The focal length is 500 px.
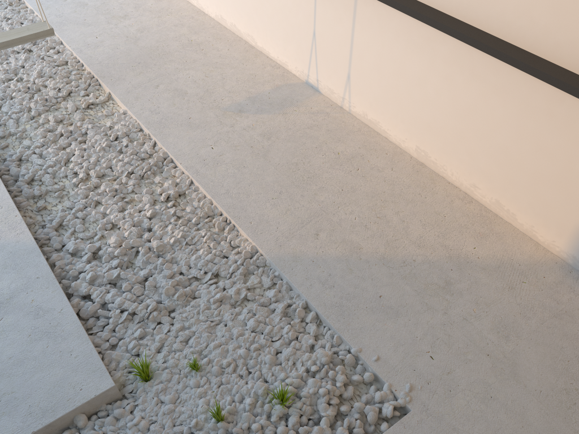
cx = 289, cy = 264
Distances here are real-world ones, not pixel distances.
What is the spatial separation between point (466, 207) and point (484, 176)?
0.57 feet

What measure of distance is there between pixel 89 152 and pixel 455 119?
6.59ft

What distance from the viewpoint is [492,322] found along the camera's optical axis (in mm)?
2070

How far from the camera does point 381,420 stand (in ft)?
6.09

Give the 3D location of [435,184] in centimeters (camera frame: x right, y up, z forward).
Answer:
(77, 42, 263)

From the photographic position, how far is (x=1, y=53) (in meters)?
3.62

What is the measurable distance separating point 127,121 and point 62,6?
1.81 m

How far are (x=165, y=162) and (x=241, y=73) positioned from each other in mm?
1002

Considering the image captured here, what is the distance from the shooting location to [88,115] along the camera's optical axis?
3.16 m

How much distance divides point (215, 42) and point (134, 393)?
276cm

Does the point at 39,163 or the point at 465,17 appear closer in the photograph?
the point at 465,17

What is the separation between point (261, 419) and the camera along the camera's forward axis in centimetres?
180

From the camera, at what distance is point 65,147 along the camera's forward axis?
2.94m

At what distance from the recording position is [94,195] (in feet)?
8.62

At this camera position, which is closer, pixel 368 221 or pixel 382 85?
pixel 368 221

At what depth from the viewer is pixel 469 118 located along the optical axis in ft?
7.72

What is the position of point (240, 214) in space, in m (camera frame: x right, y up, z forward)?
(-0.25, 0.25, 2.50)

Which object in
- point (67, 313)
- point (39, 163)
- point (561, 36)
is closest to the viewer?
point (561, 36)

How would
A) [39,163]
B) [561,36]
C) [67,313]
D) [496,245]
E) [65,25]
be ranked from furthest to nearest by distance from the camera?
1. [65,25]
2. [39,163]
3. [496,245]
4. [67,313]
5. [561,36]

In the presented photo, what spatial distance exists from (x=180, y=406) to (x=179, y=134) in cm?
169

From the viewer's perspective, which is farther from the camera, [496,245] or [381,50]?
[381,50]

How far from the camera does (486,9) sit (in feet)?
6.60

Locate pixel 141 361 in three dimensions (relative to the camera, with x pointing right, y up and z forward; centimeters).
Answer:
(-59, -39, 198)
